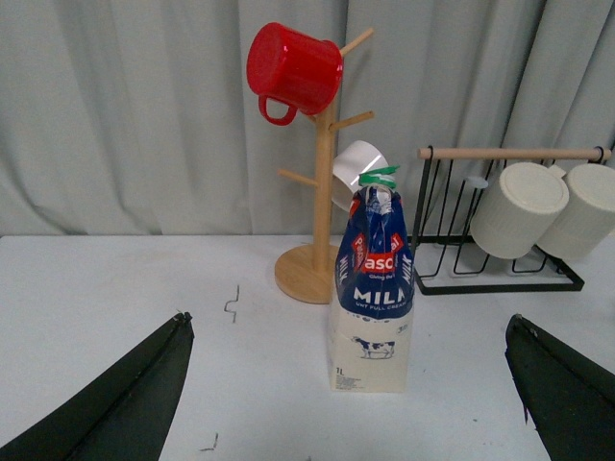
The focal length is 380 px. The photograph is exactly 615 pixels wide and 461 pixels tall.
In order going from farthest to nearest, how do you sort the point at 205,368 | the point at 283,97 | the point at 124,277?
the point at 124,277 > the point at 205,368 > the point at 283,97

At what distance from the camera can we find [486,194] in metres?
0.460

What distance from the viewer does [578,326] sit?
46.5 centimetres

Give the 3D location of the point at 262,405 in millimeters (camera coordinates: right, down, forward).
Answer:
(-42, 161, 363)

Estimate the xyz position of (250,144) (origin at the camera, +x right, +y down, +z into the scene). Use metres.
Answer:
(-0.075, -0.121, 0.506)

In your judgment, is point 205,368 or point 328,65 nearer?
point 328,65

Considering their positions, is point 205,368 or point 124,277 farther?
point 124,277

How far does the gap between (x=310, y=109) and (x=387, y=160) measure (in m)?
0.191

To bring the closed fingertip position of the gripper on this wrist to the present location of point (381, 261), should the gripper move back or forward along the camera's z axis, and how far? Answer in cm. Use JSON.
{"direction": "forward", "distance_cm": 18.7}

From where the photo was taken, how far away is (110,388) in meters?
0.071

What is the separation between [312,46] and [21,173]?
461 millimetres

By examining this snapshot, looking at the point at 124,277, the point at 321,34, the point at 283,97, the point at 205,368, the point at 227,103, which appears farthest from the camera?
the point at 124,277

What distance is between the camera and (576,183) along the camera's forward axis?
0.431 metres

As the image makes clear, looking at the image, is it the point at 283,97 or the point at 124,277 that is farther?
the point at 124,277

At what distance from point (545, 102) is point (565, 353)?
535mm

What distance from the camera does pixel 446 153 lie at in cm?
46.9

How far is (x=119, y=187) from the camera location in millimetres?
557

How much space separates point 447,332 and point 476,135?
274 mm

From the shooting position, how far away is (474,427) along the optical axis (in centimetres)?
34.8

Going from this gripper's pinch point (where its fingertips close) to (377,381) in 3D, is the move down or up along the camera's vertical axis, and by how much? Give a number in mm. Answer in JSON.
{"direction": "down", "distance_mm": 117}

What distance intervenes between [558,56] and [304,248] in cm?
40.7

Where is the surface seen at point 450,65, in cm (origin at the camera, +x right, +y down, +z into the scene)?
(18.0, -21.6, 48.1)

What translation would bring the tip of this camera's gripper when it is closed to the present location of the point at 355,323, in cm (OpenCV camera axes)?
(3.1, 5.1, 22.0)

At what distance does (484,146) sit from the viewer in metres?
0.545

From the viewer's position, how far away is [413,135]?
53.0 cm

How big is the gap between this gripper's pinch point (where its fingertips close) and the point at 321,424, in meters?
0.289
